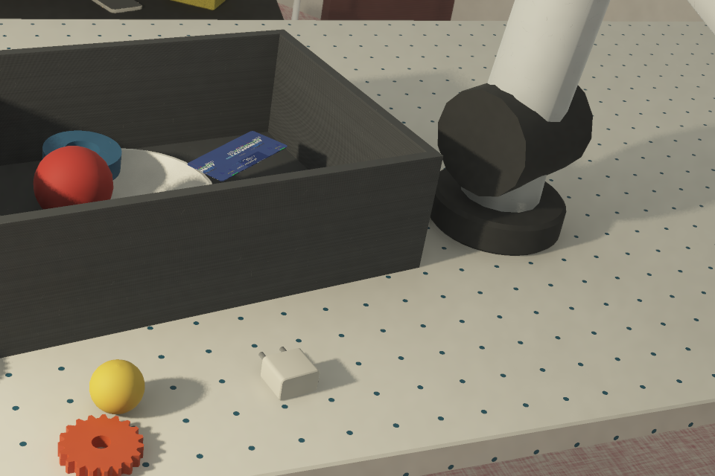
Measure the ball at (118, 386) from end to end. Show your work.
Physical size ≈ 3.8 cm
Edge pixels: (89, 386), (144, 386)
Size in the image = 144 - 89 = 55 px
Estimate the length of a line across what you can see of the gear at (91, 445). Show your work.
Physical size ≈ 5.8 cm
Edge pixels: (57, 445), (143, 445)
Size in the image = 143 - 57 = 86 px
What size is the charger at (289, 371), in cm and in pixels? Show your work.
Physical size ≈ 4.2 cm
Edge pixels: (262, 378), (315, 365)
Size in the image = sqrt((315 - 262)^2 + (378 - 365)^2) = 55 px
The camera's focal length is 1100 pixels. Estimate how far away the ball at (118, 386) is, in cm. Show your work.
Depth = focal length * physical size / size in the image = 1100 * 3.8 / 55 = 76.0 cm
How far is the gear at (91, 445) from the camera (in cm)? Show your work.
Depth = focal length * physical size / size in the image = 1100 * 5.8 / 86 = 74.2 cm
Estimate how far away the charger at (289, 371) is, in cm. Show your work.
Depth = focal length * physical size / size in the image = 1100 * 4.2 / 55 = 84.0 cm
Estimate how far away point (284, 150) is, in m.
1.205
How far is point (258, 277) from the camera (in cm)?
94.3
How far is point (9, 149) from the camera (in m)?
1.081
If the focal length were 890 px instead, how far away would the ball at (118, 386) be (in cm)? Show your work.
Depth = focal length * physical size / size in the image = 890 * 3.8 / 55 = 61.5 cm
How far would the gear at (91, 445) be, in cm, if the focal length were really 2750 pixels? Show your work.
Depth = focal length * physical size / size in the image = 2750 * 5.8 / 86 = 185.5 cm
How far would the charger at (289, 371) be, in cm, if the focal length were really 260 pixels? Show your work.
Depth = focal length * physical size / size in the image = 260 * 4.2 / 55 = 19.9 cm
